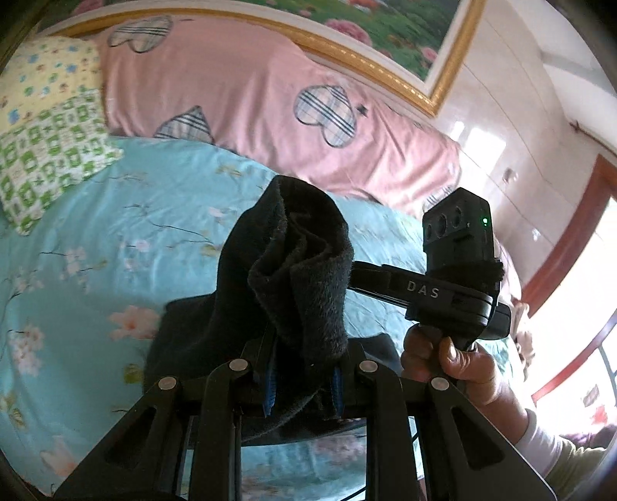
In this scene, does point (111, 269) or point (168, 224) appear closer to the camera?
point (111, 269)

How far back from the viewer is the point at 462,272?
14.3cm

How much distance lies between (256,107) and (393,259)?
52.0 centimetres

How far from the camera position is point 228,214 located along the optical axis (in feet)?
1.524

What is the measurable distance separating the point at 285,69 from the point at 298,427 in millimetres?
716

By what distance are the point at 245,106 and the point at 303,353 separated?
0.607m

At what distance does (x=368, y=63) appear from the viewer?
0.616m

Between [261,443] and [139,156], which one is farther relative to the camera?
[139,156]

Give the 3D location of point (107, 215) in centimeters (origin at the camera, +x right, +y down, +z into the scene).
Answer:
(-35.6, -7.9, 31.7)

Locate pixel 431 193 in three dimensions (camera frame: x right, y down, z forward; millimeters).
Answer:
(508, -257, 818)

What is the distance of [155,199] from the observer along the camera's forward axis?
0.400 meters

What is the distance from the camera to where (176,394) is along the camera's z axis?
60 millimetres

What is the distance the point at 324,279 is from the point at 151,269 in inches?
12.38

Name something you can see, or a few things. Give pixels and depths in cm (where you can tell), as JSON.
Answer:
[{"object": "black fleecy pants", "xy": [297, 278], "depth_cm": 8.0}, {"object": "turquoise floral bedspread", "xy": [96, 251]}]

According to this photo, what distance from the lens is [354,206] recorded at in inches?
27.39

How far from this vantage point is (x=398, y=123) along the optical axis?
68.0cm

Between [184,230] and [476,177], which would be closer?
[184,230]

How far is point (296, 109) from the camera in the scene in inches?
21.36
